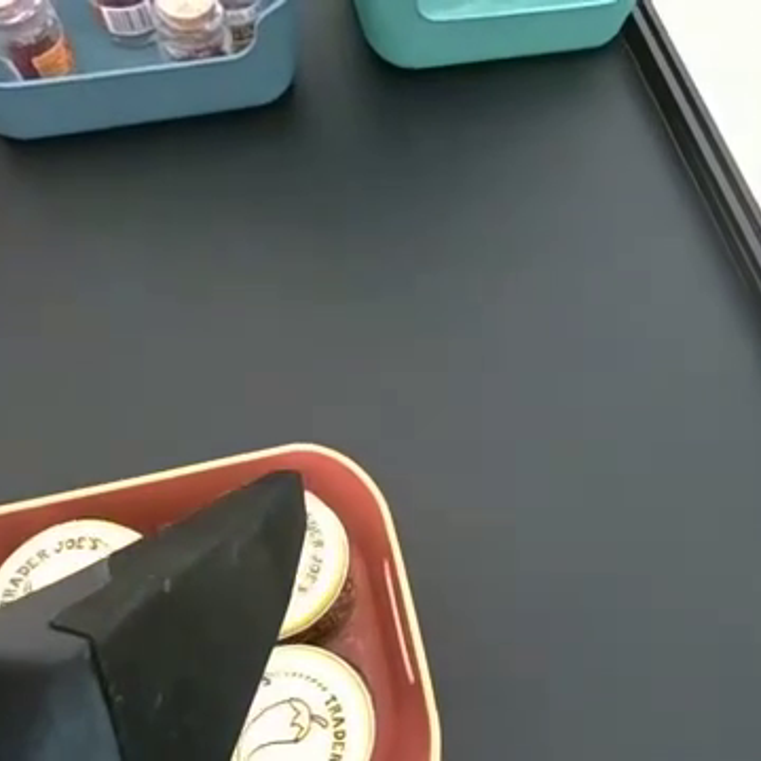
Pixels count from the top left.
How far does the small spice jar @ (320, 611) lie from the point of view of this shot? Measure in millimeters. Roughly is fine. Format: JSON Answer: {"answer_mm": 218}
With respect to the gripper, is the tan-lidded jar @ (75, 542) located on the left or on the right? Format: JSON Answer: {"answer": "left"}
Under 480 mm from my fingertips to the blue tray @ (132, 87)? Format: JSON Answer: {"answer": true}
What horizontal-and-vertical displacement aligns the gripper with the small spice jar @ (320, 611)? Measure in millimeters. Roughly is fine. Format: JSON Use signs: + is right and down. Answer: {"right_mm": -63, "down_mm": 89}
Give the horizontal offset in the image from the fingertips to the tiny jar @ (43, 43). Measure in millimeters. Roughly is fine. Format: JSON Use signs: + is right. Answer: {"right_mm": -257}
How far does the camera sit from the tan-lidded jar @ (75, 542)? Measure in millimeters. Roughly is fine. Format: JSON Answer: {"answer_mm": 212}
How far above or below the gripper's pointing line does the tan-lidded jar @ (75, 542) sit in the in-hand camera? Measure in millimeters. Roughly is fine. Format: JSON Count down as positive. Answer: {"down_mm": 65}
